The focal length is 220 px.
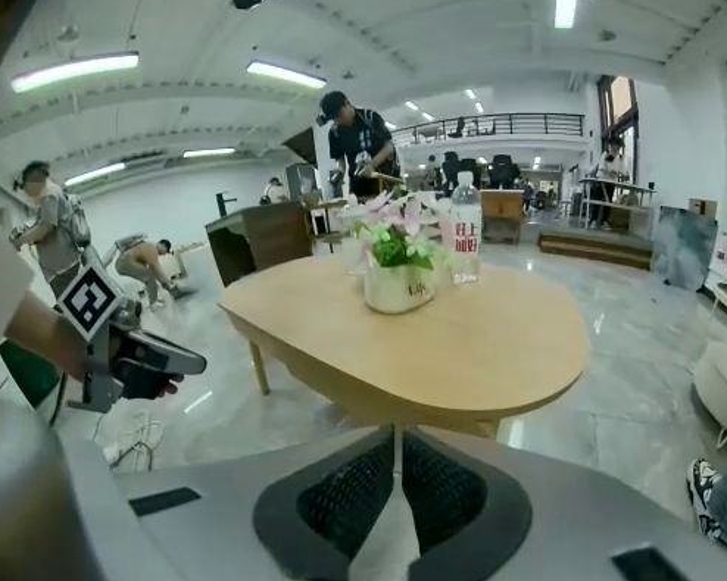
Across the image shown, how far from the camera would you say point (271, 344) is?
405mm

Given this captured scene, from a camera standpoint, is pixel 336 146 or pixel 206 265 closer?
pixel 336 146

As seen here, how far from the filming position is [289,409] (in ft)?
2.479

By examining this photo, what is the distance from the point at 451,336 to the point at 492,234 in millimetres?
3308

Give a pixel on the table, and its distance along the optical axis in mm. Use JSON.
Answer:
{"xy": [446, 337], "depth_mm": 273}

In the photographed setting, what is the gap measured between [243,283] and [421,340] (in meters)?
0.705

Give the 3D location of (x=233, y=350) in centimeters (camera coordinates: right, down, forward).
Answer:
(-79.5, 34.1, 124.7)

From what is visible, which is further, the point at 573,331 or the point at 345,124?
the point at 345,124

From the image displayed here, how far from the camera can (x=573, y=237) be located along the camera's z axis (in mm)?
2082

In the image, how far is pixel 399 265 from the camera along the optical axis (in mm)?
338

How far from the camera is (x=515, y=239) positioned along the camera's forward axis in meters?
2.729

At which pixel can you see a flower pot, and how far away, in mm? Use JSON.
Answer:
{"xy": [399, 271], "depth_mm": 339}

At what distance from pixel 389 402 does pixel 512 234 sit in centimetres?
340.3

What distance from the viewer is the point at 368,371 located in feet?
0.787

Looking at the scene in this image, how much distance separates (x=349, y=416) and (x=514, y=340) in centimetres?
62.5

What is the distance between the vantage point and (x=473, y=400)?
0.561 ft

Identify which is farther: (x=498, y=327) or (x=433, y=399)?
(x=498, y=327)

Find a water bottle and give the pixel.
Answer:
(465,234)

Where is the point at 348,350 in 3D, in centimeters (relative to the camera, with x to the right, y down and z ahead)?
(-2.1, 7.8, 28.5)

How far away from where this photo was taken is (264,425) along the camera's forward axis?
0.697 m
